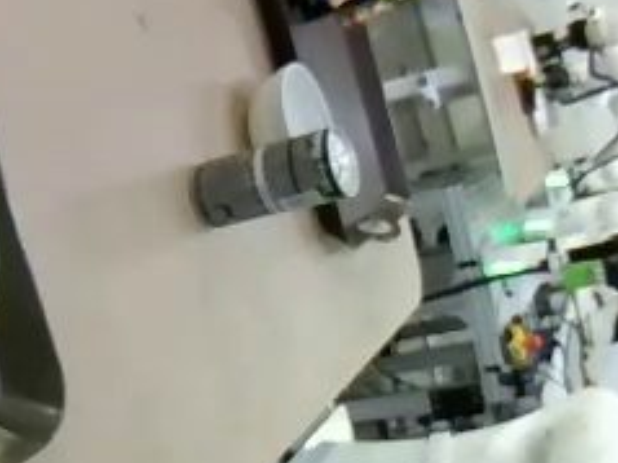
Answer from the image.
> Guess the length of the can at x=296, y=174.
12.0 cm
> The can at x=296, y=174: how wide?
4.8 cm
